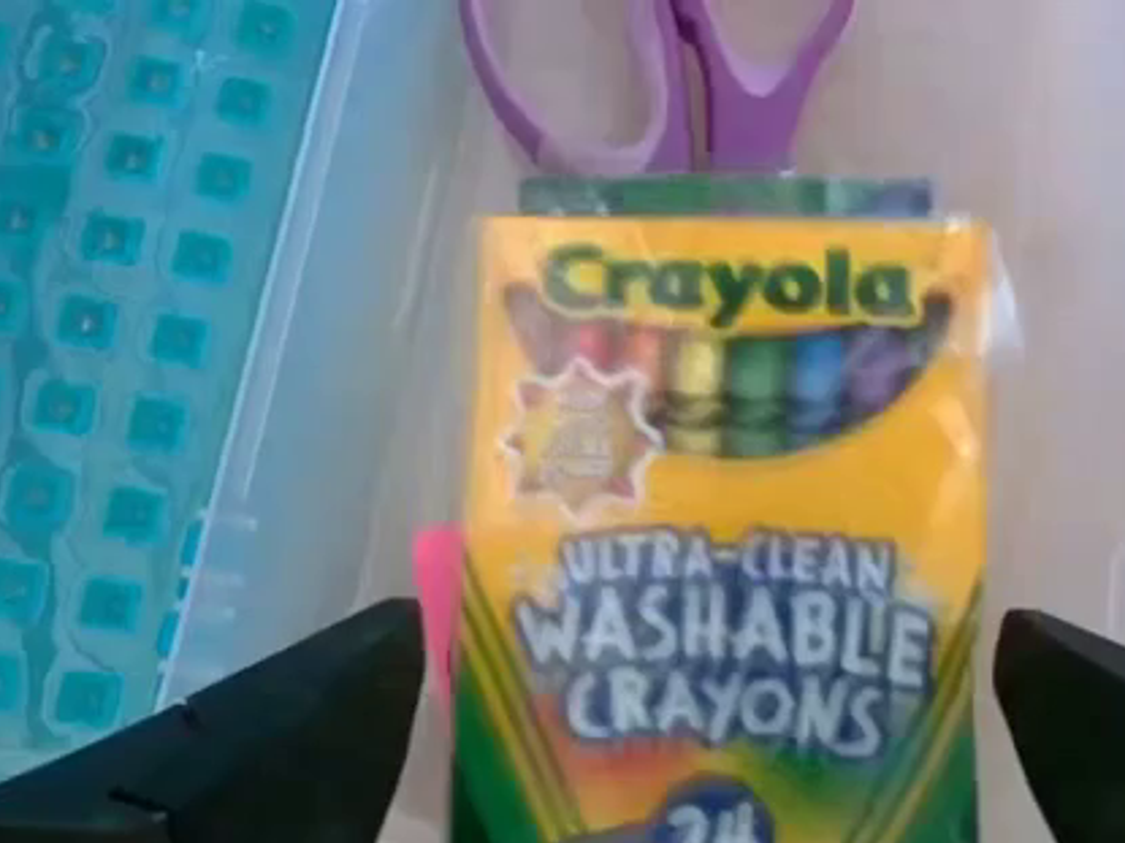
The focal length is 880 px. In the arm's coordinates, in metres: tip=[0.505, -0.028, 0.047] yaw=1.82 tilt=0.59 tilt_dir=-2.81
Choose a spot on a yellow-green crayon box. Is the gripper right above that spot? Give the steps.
Yellow-green crayon box: at (717, 787)
Spot straight below the gripper: (711, 653)
Gap right in the image ≈ 0.001 m
Gap up in the image ≈ -0.017 m
Image right, in the arm's axes = (cos(yaw), sin(yaw)) = (cos(1.82), sin(1.82)) = (-0.247, 0.969)
Image up, in the arm's axes = (-sin(yaw), cos(yaw)) = (-0.969, -0.247)
Move = gap right · image right + gap up · image up = 0.001 · (-0.247, 0.969) + (-0.017) · (-0.969, -0.247) = (0.016, 0.005) m
New position = tip + move = (0.505, -0.028) + (0.016, 0.005) = (0.521, -0.023) m
Distance to move = √(0.016² + 0.005²) = 0.017 m
Lined up (within 0.02 m)? 0.017 < 0.02, so yes
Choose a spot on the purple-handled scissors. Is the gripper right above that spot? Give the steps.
Purple-handled scissors: at (760, 96)
Spot straight below the gripper: (711, 653)
Gap right in the image ≈ 0.013 m
Gap up in the image ≈ 0.104 m
Image right, in the arm's axes = (cos(yaw), sin(yaw)) = (cos(1.82), sin(1.82)) = (-0.247, 0.969)
Image up, in the arm's axes = (-sin(yaw), cos(yaw)) = (-0.969, -0.247)
Move = gap right · image right + gap up · image up = 0.013 · (-0.247, 0.969) + 0.104 · (-0.969, -0.247) = (-0.104, -0.013) m
New position = tip + move = (0.505, -0.028) + (-0.104, -0.013) = (0.401, -0.041) m
Distance to move = √((-0.104)² + (-0.013)²) = 0.105 m
Lined up (within 0.02 m)? 0.105 ≥ 0.02, so no
